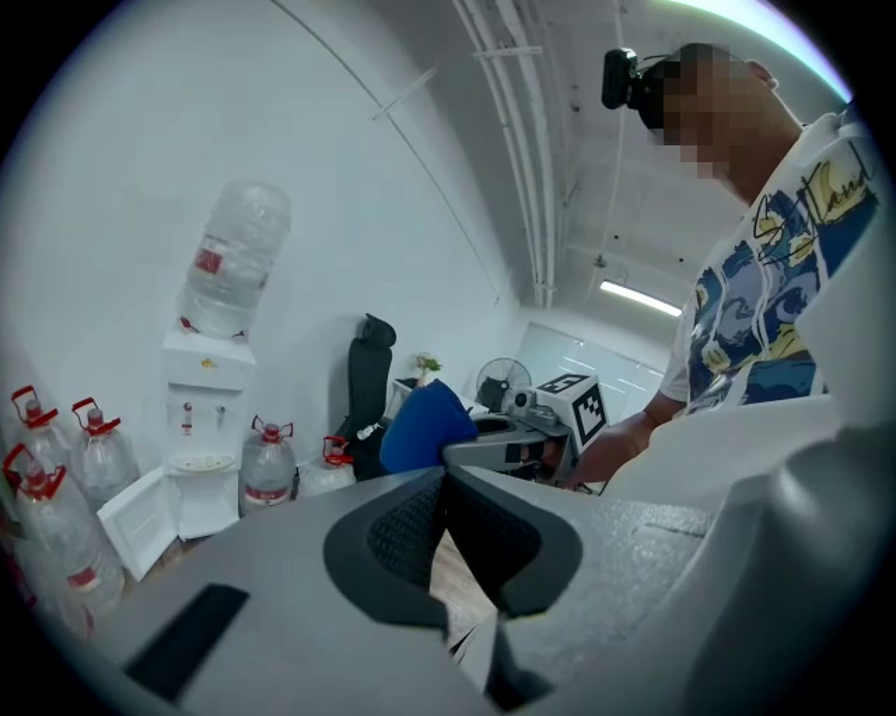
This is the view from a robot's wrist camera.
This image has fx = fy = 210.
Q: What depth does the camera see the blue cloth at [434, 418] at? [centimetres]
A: roughly 18.7cm
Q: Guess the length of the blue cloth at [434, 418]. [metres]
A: roughly 0.089m
